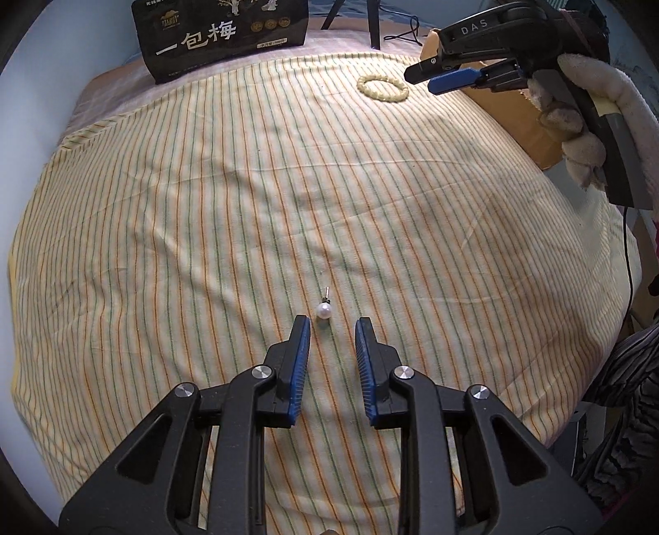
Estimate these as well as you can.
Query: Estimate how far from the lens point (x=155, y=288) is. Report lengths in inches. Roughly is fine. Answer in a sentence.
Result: Point (x=155, y=288) has a depth from the camera of 5 inches.
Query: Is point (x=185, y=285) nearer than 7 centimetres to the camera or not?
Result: No.
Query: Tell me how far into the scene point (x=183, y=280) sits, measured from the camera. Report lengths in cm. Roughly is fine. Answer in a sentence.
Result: The depth of point (x=183, y=280) is 13 centimetres.
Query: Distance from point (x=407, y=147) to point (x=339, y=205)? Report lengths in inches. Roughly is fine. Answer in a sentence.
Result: Going straight from point (x=339, y=205) to point (x=407, y=147) covers 4 inches.
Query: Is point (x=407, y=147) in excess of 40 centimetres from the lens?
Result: No.
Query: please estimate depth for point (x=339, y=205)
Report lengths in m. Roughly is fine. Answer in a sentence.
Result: The z-distance from the camera to point (x=339, y=205) is 0.17 metres.
